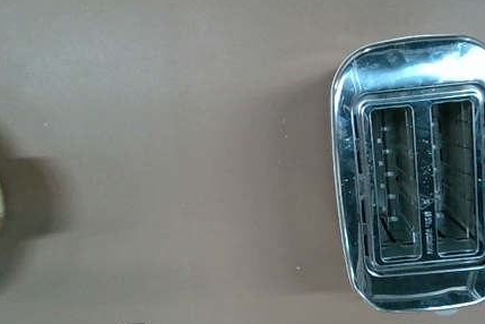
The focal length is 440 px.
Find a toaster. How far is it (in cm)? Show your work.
Pixel: (424, 188)
Edges: (415, 36), (430, 310)
Size in pixels = sqrt((430 - 415)**2 + (310 - 36)**2) = 274 px
Real size ~ 24.6 cm
Depth = focal length * real size / size in pixels = 440 * 24.6 / 274 = 39.5 cm
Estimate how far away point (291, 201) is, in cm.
58.1
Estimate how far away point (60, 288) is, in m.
0.610
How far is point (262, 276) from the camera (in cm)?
60.0
